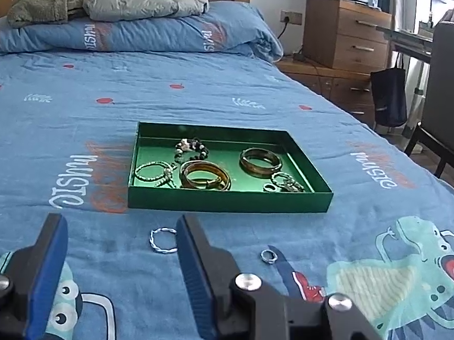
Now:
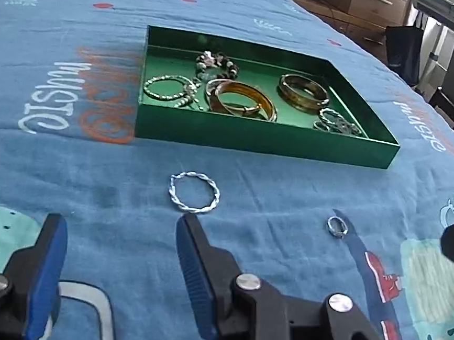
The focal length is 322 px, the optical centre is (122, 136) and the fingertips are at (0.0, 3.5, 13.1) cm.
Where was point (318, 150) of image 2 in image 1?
[262, 206]
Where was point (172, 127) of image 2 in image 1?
[153, 200]
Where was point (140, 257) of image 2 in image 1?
[130, 279]
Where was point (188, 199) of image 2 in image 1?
[161, 245]
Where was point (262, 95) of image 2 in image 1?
[222, 171]
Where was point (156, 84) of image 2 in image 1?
[144, 169]
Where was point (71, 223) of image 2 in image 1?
[87, 261]
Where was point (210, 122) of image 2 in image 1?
[180, 195]
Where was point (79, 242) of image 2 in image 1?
[93, 272]
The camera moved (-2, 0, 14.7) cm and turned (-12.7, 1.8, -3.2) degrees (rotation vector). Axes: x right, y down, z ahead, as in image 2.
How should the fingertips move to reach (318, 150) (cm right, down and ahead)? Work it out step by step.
Same point in image 1: (262, 206)
Lens distortion: too large to triangulate
Depth by eye ≈ 27.3 cm
Right of the camera ≈ 19.1 cm
Down from the camera ≈ 1.4 cm
From the fingertips = (right, down, depth) − fingertips = (19.1, 1.4, 27.3) − (0.0, 3.5, 13.1) = (19.1, -2.1, 14.2) cm
Would closing now pinch that exact spot? no
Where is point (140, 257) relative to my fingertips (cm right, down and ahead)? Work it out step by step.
Same point in image 1: (130, 279)
Lens distortion: too large to triangulate
Depth by eye ≈ 20.1 cm
Right of the camera ≈ 1.2 cm
Down from the camera ≈ 7.9 cm
From the fingertips = (right, down, depth) − fingertips = (1.2, 7.9, 20.1) − (0.0, 3.5, 13.1) = (1.2, 4.4, 7.0) cm
Would closing now pinch that exact spot? no
